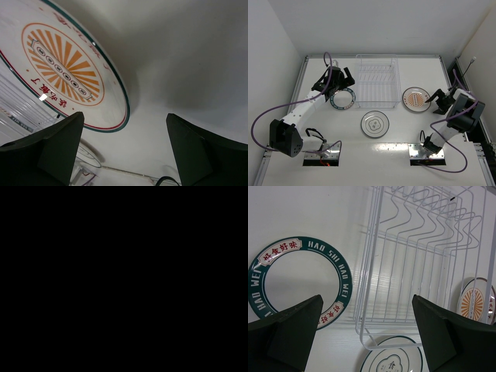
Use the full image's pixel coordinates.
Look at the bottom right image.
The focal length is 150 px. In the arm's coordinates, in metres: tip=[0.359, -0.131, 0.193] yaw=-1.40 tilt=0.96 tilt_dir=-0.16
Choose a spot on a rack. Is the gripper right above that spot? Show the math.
Rack: at (372, 263)
Where the gripper would land: (332, 289)
Offset right in the image: about 0.089 m
Offset up in the image: about 0.058 m
Image right, in the arm's axes = (cos(yaw), sin(yaw)) = (cos(-1.40), sin(-1.40)) = (0.170, -0.985)
Image up, in the arm's axes = (-sin(yaw), cos(yaw)) = (0.985, 0.170)
Move = offset right * image right + offset up * image up = 0.089 * (0.170, -0.985) + 0.058 * (0.985, 0.170) = (0.072, -0.078) m
Goal = tip + move = (0.359, -0.131) + (0.072, -0.078) = (0.431, -0.209) m
Length of the move = sqrt(0.072^2 + (-0.078)^2) = 0.106 m
Lined up (within 0.02 m)? 0.106 >= 0.02, so no
